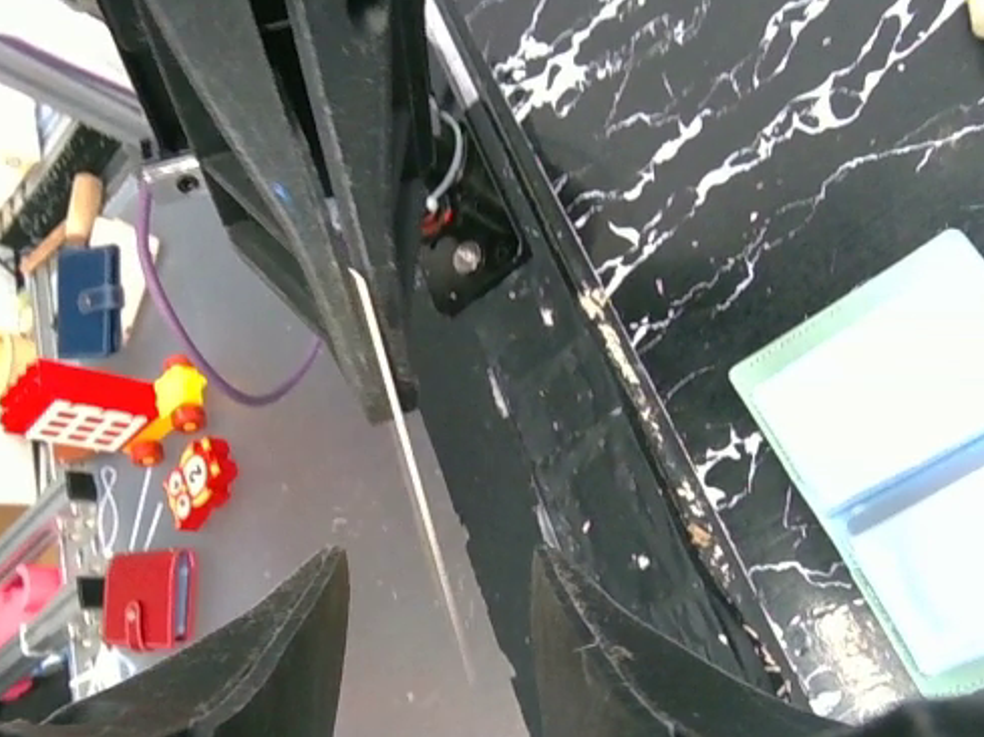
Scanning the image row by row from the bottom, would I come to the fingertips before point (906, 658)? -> No.
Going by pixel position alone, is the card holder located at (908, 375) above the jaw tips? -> Yes.
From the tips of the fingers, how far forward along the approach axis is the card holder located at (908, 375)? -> Approximately 15 cm.
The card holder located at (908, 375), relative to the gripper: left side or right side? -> Right.
